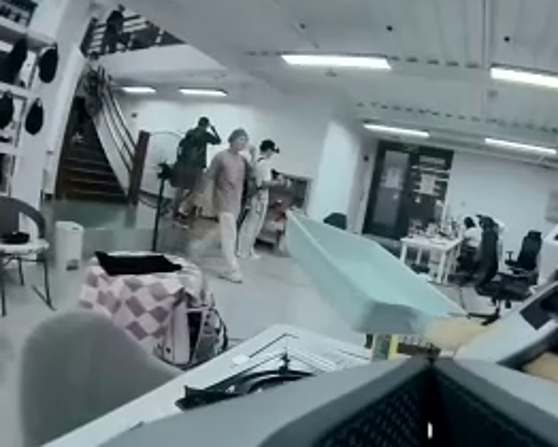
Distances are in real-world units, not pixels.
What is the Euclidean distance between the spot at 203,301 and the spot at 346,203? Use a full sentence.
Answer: The actual distance between the spot at 203,301 and the spot at 346,203 is close to 4.06 meters.
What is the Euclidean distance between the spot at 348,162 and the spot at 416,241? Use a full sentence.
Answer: The actual distance between the spot at 348,162 and the spot at 416,241 is close to 1.94 meters.
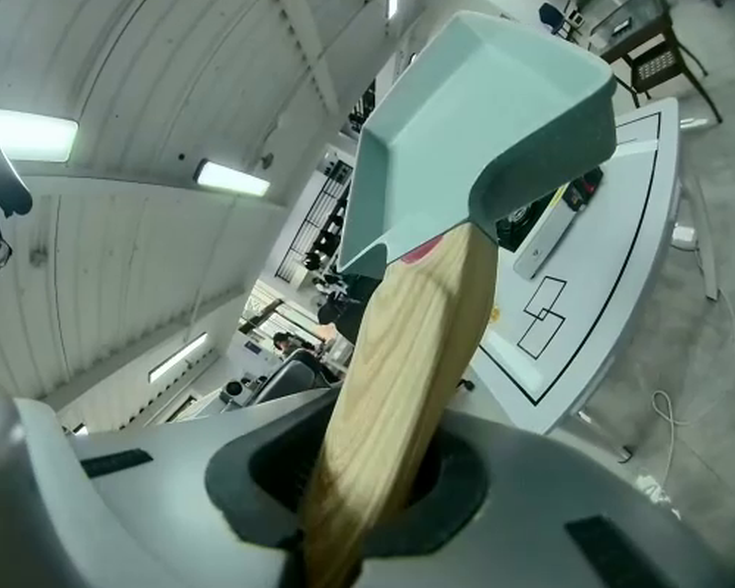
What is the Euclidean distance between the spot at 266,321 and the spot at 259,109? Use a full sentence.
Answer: The actual distance between the spot at 266,321 and the spot at 259,109 is close to 3.83 meters.
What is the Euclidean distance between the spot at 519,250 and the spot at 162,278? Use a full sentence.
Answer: The actual distance between the spot at 519,250 and the spot at 162,278 is close to 3.03 meters.
